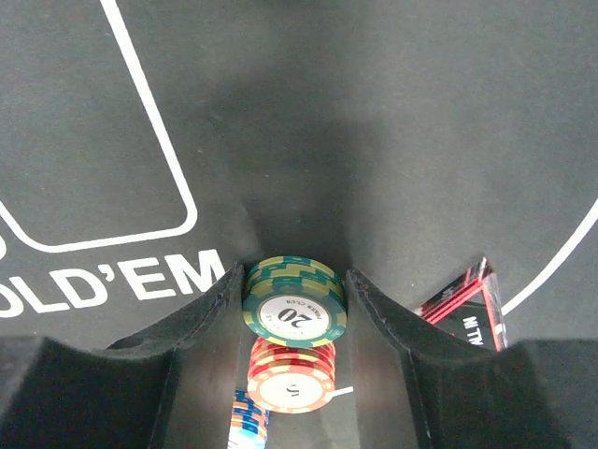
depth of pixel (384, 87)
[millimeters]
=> 109
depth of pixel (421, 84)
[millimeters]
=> 108
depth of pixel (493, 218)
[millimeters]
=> 137
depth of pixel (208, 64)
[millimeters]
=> 105
